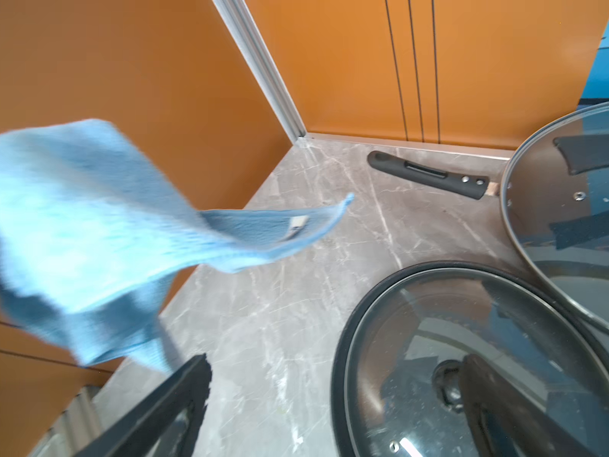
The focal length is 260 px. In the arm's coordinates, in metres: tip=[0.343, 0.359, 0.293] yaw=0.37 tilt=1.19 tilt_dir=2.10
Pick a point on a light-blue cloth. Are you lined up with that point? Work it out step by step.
Light-blue cloth: at (94, 230)
Going straight down, the gripper lands at: (421, 426)
Error right in the picture ≈ -0.070 m
Error up in the picture ≈ 0.035 m
Picture right, in the arm's axes = (cos(yaw), sin(yaw)) = (cos(0.37), sin(0.37)) = (0.932, 0.362)
Picture up, in the arm's axes = (-sin(yaw), cos(yaw)) = (-0.362, 0.932)
Move = error right × picture right + error up × picture up = -0.070 × (0.932, 0.362) + 0.035 × (-0.362, 0.932) = (-0.078, 0.007) m
Goal = tip + move = (0.343, 0.359) + (-0.078, 0.007) = (0.265, 0.366) m
Distance to move = √((-0.078)² + 0.007²) = 0.078 m
Lined up (within 0.02 m)? 0.078 ≥ 0.02, so no
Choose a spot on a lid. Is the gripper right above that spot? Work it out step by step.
Lid: at (409, 329)
Going straight down, the gripper lands at: (421, 426)
Error right in the picture ≈ 0.004 m
Error up in the picture ≈ 0.097 m
Picture right, in the arm's axes = (cos(yaw), sin(yaw)) = (cos(0.37), sin(0.37)) = (0.932, 0.362)
Picture up, in the arm's axes = (-sin(yaw), cos(yaw)) = (-0.362, 0.932)
Move = error right × picture right + error up × picture up = 0.004 × (0.932, 0.362) + 0.097 × (-0.362, 0.932) = (-0.031, 0.092) m
Goal = tip + move = (0.343, 0.359) + (-0.031, 0.092) = (0.312, 0.451) m
Distance to move = √((-0.031)² + 0.092²) = 0.097 m
Lined up (within 0.02 m)? 0.097 ≥ 0.02, so no
